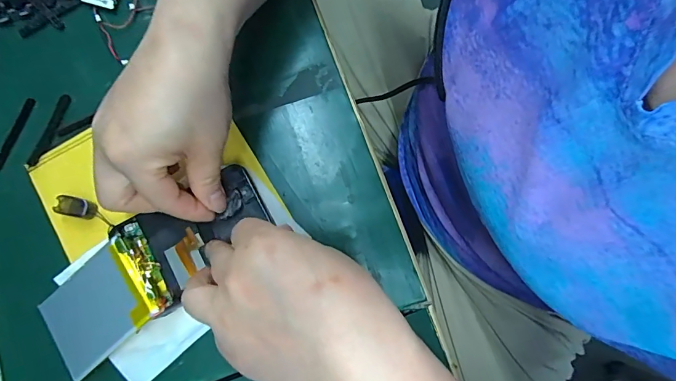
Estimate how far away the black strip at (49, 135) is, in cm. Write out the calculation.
Edge pixels: (68, 95), (31, 166)
Real size ≈ 6.2 cm
Apparent size = √((68 - 31)² + (166 - 95)²) = 80 px
Focal length ≈ 400 px
Depth = focal length × real size / apparent size = 400 × 6.2 / 80 = 31.0 cm
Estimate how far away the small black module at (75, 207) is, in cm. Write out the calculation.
Edge pixels: (53, 206), (96, 214)
Real size ≈ 3.2 cm
Apparent size = √((96 - 53)² + (214 - 206)²) = 44 px
Depth = focal length × real size / apparent size = 400 × 3.2 / 44 = 29.1 cm
